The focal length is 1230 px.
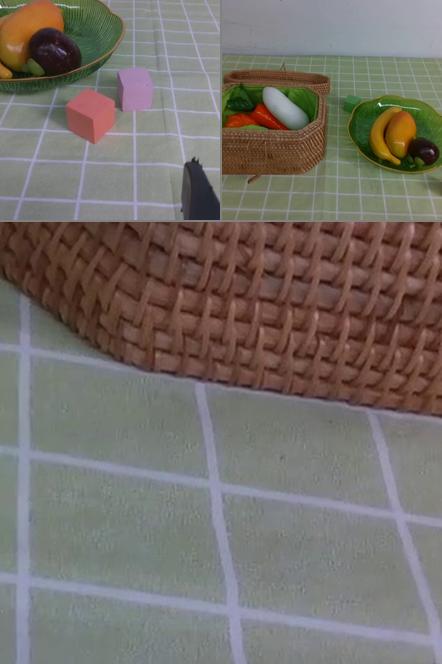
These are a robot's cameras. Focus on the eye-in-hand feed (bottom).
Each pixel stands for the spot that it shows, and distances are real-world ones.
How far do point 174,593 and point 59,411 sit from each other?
0.190 ft

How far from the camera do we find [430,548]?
308mm

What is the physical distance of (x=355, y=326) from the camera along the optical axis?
317mm

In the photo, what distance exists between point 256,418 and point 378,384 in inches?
1.31

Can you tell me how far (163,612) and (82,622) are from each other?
0.019m

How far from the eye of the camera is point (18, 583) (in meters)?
0.257

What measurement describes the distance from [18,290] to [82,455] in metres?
0.062

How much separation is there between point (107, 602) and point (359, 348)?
10.2cm

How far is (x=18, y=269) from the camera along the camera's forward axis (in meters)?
0.325

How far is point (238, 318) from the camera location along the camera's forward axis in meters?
0.311

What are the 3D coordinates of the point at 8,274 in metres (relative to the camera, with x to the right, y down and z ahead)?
(-0.056, -0.045, 0.328)

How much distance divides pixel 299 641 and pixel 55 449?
0.071 metres

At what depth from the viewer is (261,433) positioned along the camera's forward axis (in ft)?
1.044

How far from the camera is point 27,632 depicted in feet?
0.817

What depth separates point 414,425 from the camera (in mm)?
339

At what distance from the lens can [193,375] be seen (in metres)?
0.323

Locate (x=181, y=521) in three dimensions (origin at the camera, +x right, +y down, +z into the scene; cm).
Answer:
(-0.9, 1.8, 28.6)

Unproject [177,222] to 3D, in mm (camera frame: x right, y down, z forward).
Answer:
(-10, -51, 290)
